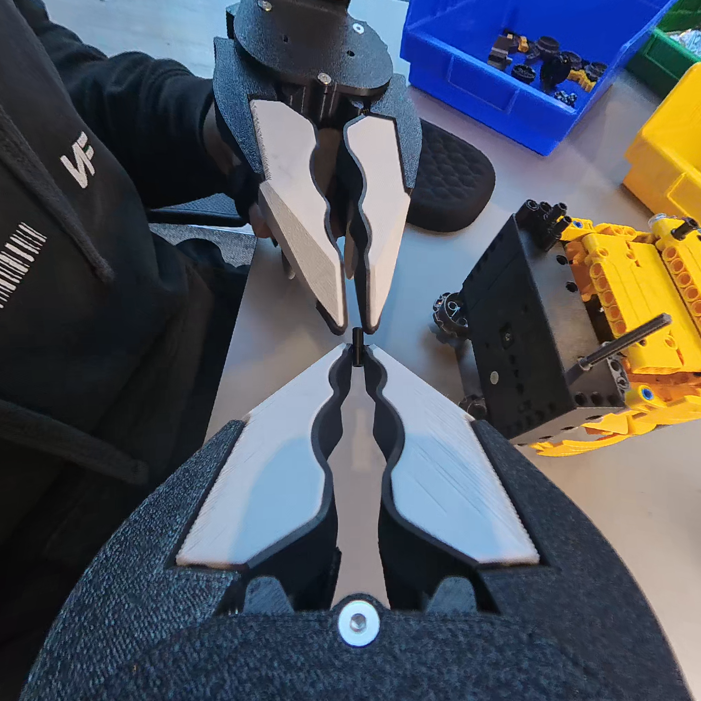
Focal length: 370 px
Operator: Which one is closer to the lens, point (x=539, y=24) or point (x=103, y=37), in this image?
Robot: Point (x=539, y=24).
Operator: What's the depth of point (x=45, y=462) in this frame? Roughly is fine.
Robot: Approximately 16 centimetres.
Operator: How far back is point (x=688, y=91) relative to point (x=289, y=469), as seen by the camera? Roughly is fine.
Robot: Approximately 27 centimetres.
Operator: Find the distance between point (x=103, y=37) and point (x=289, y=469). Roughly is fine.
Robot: Approximately 247 centimetres.
